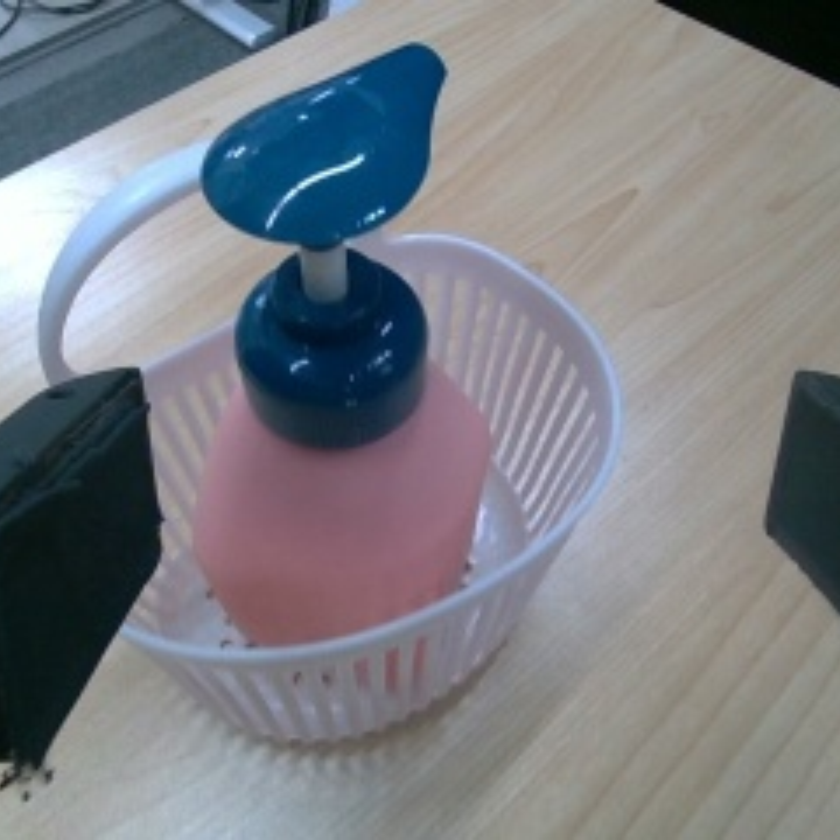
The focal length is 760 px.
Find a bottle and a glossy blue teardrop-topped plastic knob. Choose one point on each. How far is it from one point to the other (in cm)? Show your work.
Bottle: at (348, 460), depth ≈ 14.9 cm
Glossy blue teardrop-topped plastic knob: at (316, 166), depth ≈ 10.8 cm
Offset in the image plane ≈ 4.4 cm
Depth offset = 14.9 - 10.8 = 4.1 cm
Distance = √(offset in the image plane² + depth offset²) = √(4.4² + 4.1²) = 6.0 cm
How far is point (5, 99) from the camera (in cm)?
143.7
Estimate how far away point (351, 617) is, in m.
0.171
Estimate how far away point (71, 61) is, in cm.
150.6
